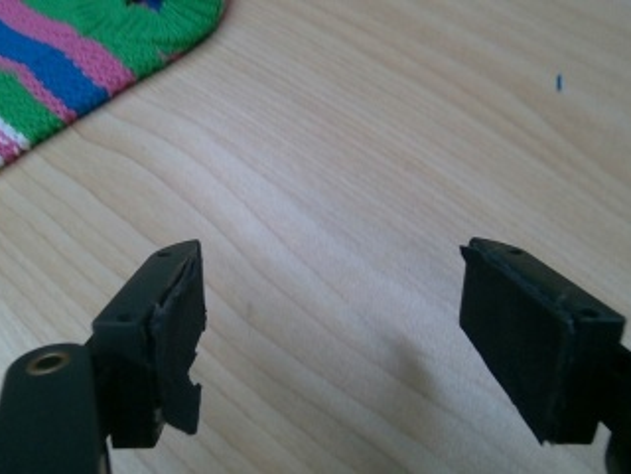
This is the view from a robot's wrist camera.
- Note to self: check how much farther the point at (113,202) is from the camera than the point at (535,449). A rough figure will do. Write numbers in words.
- three centimetres
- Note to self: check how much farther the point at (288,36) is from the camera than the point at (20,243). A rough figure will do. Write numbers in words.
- five centimetres
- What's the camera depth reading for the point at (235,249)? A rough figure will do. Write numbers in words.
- fourteen centimetres
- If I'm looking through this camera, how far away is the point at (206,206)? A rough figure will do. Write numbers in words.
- fifteen centimetres
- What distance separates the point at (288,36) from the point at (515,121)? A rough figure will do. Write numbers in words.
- ten centimetres
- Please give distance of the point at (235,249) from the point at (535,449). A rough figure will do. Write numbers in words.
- ten centimetres
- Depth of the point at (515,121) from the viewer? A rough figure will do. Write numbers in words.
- seventeen centimetres
